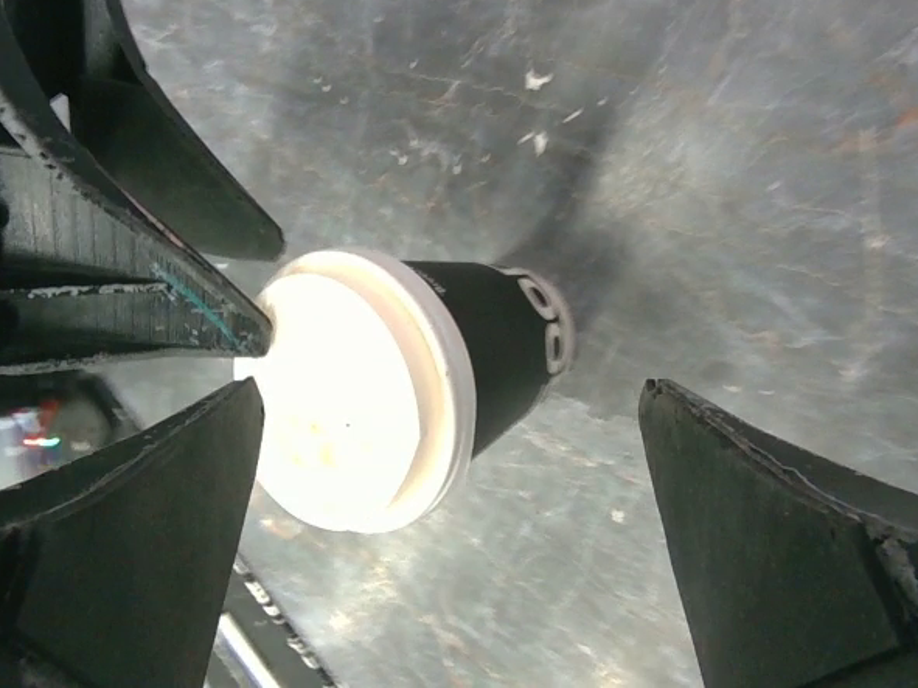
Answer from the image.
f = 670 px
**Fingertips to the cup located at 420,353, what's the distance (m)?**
The separation between the fingertips and the cup located at 420,353 measures 0.036 m.

